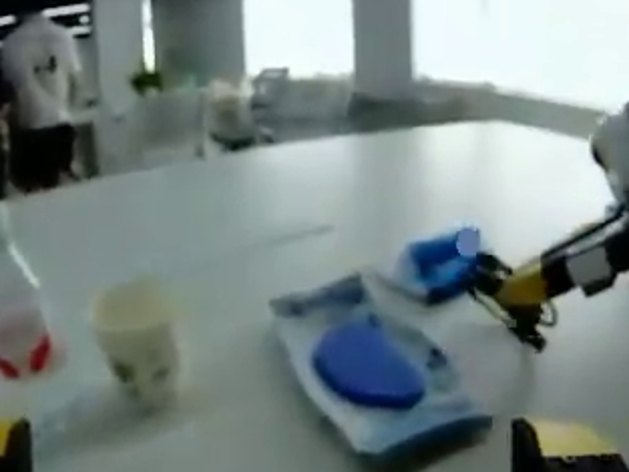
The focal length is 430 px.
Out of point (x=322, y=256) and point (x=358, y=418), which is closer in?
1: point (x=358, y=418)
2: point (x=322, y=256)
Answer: 1
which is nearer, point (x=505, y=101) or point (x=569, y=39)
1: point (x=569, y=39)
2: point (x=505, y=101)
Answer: 1
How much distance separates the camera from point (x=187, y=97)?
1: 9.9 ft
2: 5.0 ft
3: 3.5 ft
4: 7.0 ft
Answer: 4
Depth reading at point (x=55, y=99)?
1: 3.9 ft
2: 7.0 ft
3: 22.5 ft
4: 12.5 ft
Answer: 2
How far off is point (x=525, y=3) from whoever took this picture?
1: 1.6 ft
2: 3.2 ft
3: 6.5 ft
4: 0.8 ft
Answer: 3
